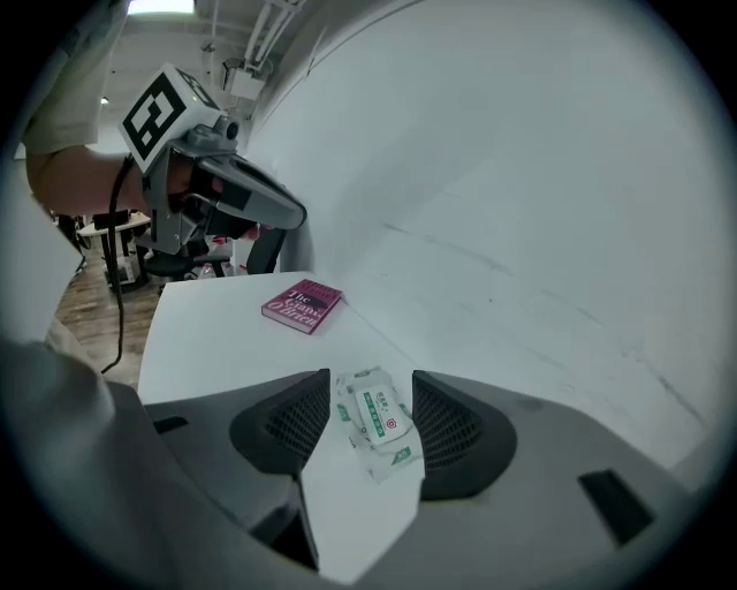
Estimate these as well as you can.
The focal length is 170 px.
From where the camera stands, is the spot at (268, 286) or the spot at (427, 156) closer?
The spot at (427, 156), it seems.

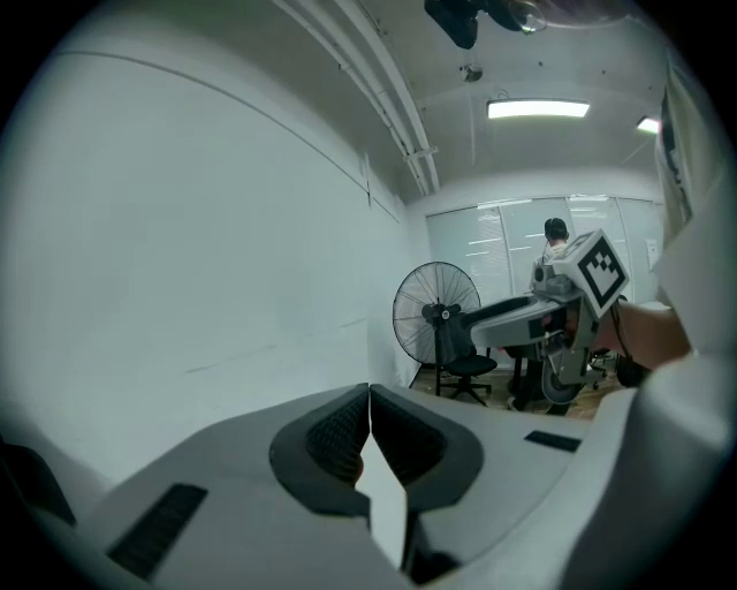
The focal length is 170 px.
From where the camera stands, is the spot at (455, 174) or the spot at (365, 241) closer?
The spot at (365, 241), it seems.

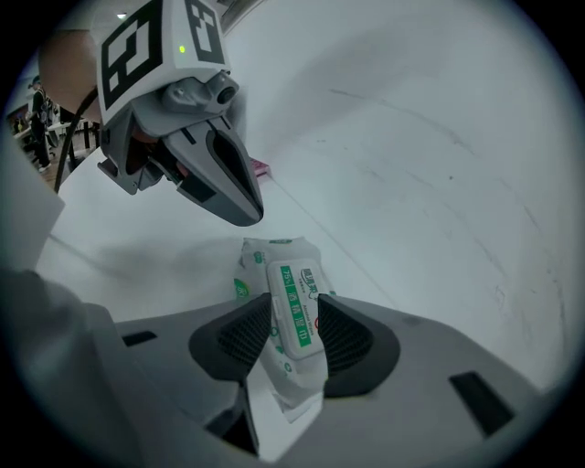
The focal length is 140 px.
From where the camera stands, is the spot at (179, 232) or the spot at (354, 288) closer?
The spot at (179, 232), it seems.

